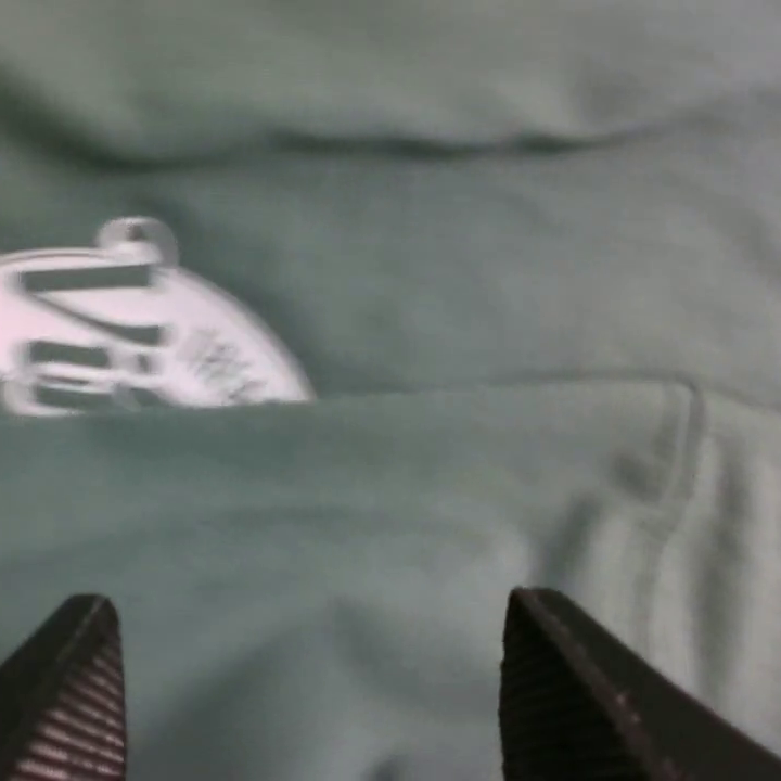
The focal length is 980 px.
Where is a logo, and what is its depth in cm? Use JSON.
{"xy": [48, 332], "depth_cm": 15.1}
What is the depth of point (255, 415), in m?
0.156
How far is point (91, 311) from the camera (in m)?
0.152
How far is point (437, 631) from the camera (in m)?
0.168
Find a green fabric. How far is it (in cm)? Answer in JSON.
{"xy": [568, 215], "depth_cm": 15.7}
